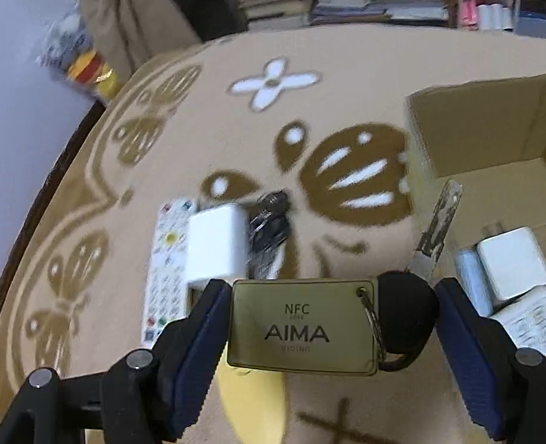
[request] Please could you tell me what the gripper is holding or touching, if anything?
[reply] A gold AIMA tag and a black rounded piece
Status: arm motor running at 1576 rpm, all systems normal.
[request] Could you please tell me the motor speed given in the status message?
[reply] The motor speed is 1576 rpm.
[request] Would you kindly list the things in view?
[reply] Gold tag, black rounded piece, white block, dotted white strip, yellow object, keys, open box, patterned cloth or rug
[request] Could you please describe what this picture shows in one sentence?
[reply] A black gripper holds a gold tag marked AIMA with a black rounded piece beside it, above a beige patterned surface with small objects and an open box.
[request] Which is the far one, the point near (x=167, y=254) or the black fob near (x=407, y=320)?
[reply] The point near (x=167, y=254).
